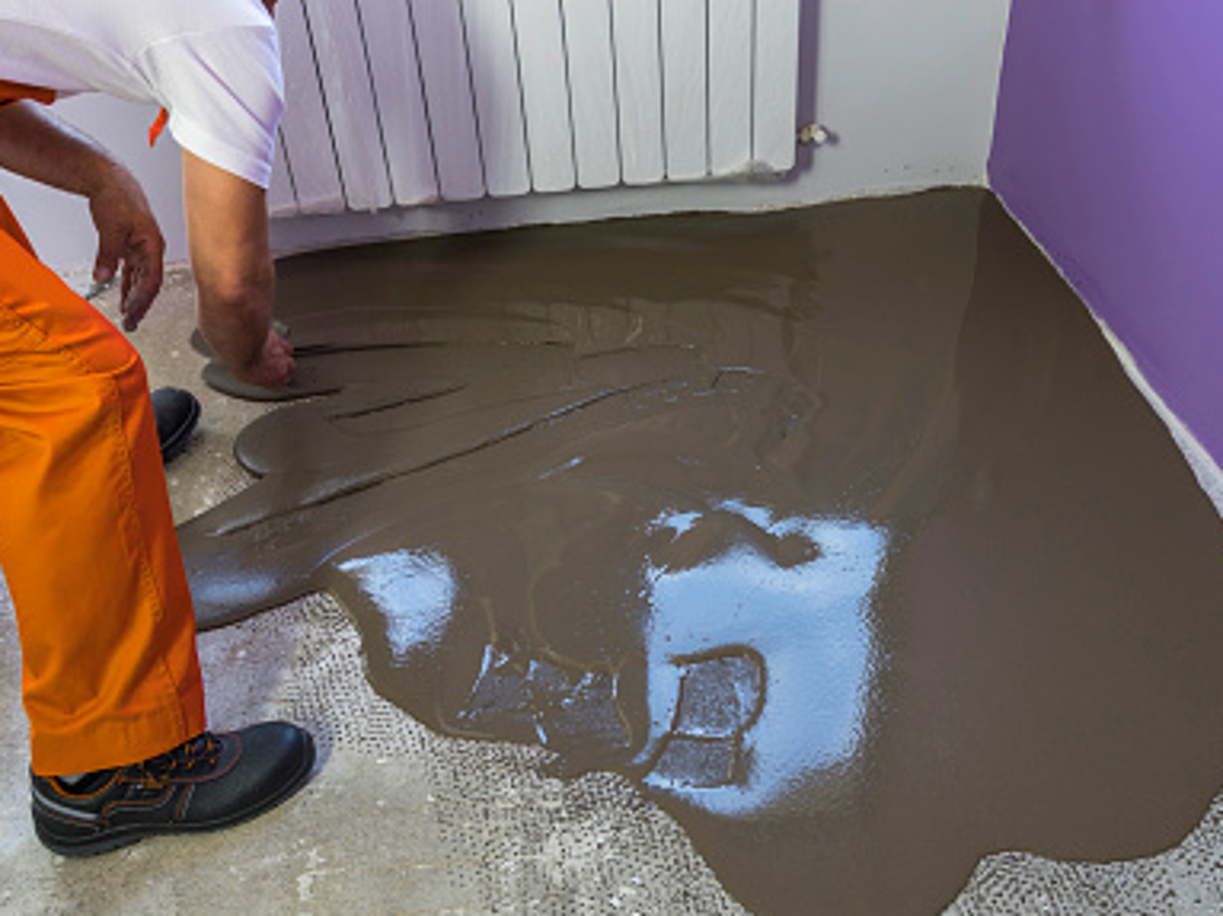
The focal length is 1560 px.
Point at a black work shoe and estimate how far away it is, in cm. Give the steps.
Position in the image: (174, 789)
Endpoints: (36, 828), (314, 751)
Apparent size = √((314 - 36)² + (828 - 751)²) = 288 px
True size ≈ 28.0 cm
Distance = focal length × true size / apparent size = 1560 × 28.0 / 288 = 151.7 cm
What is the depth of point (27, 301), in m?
1.32
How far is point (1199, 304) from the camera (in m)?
2.02
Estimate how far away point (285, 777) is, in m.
1.55
